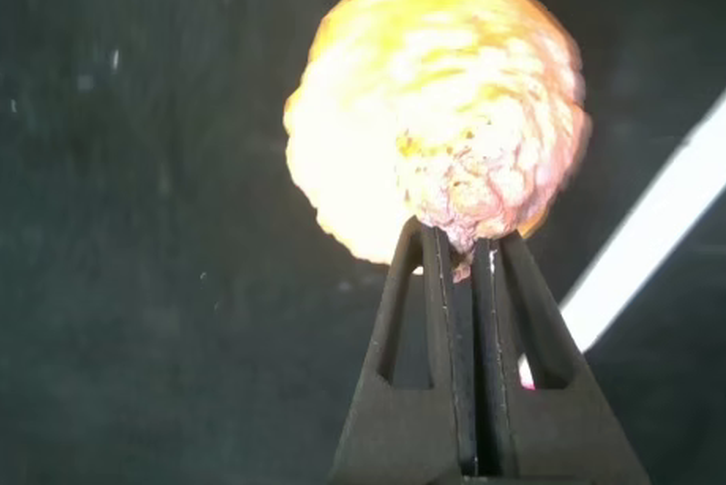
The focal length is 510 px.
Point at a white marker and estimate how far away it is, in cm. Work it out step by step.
Location: (707, 163)
Edges: (660, 172), (705, 210)
Size in pixels = √((705 − 660)² + (210 − 172)²) = 59 px
True size ≈ 2.4 cm
Depth = focal length × true size / size in pixels = 510 × 2.4 / 59 = 20.7 cm
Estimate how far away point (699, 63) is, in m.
0.180
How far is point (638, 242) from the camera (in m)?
0.203
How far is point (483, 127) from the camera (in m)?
0.108
